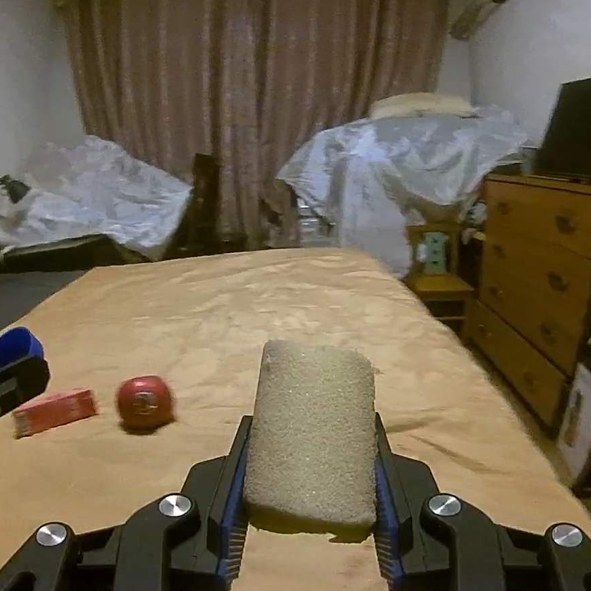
To fit around the sponge, the fingers should spread 0.032 meters.
Comparing the sponge with the red carton, the object at greater depth is the red carton.
